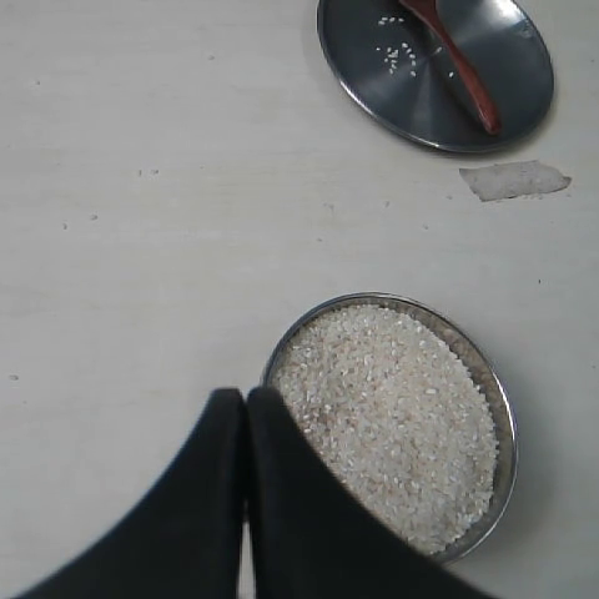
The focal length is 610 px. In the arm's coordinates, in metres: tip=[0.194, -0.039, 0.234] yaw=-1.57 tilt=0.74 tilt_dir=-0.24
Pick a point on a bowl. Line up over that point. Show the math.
Bowl: at (392, 421)
Spot straight below the gripper: (144, 477)
Offset right in the picture ≈ 0.128 m
Offset up in the picture ≈ 0.029 m
Picture right, in the arm's axes = (cos(yaw), sin(yaw)) = (cos(-1.57), sin(-1.57)) = (0.001, -1.000)
Picture up, in the arm's axes = (-sin(yaw), cos(yaw)) = (1.000, 0.001)
Move = offset right · picture right + offset up · picture up = 0.128 · (0.001, -1.000) + 0.029 · (1.000, 0.001) = (0.029, -0.128) m
New position = tip + move = (0.194, -0.039) + (0.029, -0.128) = (0.223, -0.167) m
Distance to move = √(0.029² + (-0.128)²) = 0.131 m
Lined up already (within 0.02 m)? 0.131 ≥ 0.02, so no
